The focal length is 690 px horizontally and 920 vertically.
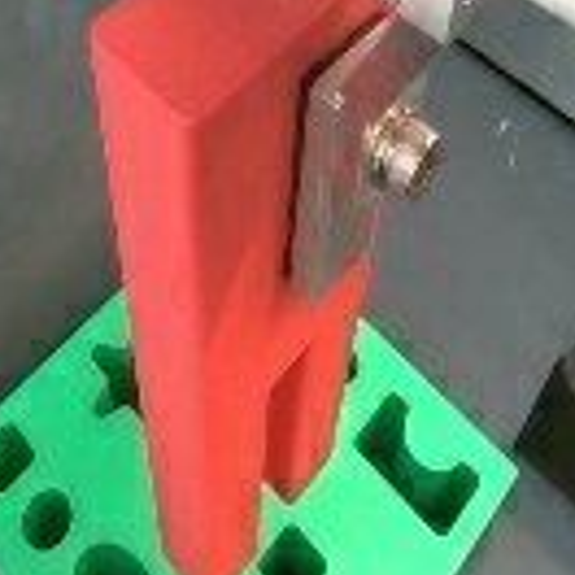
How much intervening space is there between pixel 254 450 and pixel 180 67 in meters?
0.097

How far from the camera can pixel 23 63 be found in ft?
1.891

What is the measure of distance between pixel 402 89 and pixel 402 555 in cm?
27.2

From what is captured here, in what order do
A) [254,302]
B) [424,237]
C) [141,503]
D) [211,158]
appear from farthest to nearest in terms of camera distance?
[424,237]
[141,503]
[254,302]
[211,158]

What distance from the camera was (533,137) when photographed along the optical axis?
23.20 inches

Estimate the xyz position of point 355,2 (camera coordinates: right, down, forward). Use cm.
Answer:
(1.2, -3.8, 12.5)

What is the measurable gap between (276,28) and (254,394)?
74 mm

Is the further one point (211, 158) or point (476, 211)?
point (476, 211)

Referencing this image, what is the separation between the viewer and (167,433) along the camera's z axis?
170 millimetres

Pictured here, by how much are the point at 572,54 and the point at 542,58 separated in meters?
0.024

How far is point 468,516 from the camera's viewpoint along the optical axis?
36.8cm

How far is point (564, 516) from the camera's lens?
1.398 feet

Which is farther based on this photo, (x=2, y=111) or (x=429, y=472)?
(x=2, y=111)

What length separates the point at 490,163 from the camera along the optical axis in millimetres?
571

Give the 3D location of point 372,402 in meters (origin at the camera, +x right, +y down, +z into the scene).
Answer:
(0.048, 0.050, 0.397)

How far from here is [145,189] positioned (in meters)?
0.123

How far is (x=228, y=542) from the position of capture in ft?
0.676

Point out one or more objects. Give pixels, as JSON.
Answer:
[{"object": "green board", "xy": [10, 481]}]
